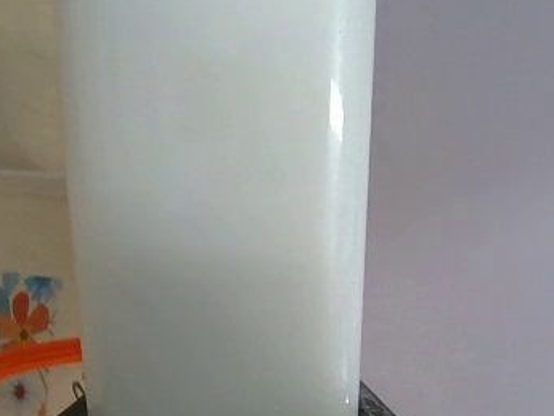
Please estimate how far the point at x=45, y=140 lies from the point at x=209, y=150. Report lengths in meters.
0.455 m.
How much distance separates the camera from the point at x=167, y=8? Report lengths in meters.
0.084 m.
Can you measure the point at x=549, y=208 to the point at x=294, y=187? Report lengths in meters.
0.659 m.
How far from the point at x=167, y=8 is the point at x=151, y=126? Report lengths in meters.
0.015 m.
